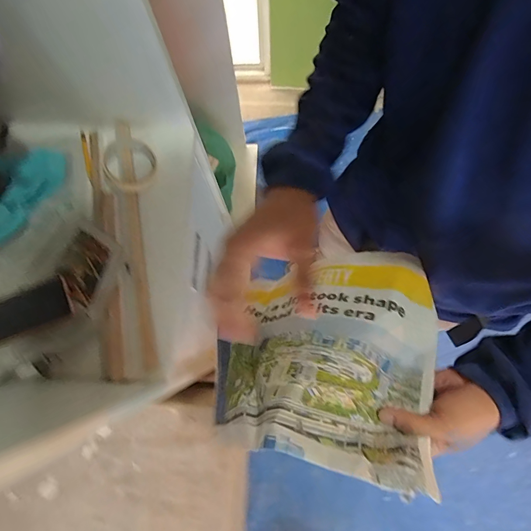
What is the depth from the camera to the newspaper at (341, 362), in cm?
39.7
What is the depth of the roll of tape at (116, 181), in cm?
61.0
